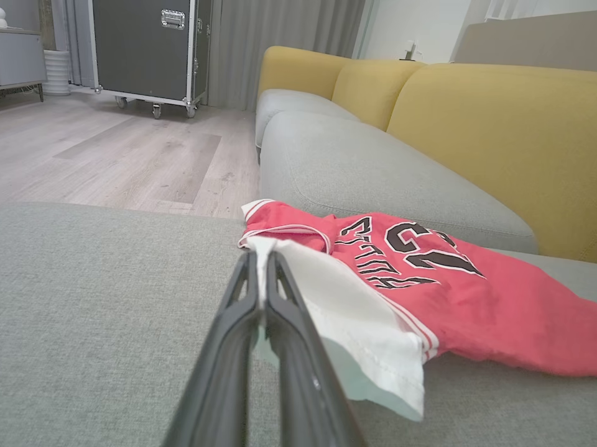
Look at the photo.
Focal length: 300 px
How far is the garment near column 423, row 297 from me, looking through this camera, in inches? Return JSON.
Answer: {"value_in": 9.6}
How far would I have to move to get from the surface at column 592, row 87 to the surface at column 438, row 67 in a straight line, in inches? Return JSON.
Answer: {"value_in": 28.5}
Tell me which of the surface at column 109, row 167 and the surface at column 449, row 41 sits nearer to the lens. Return JSON.
Answer: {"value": "surface at column 109, row 167"}
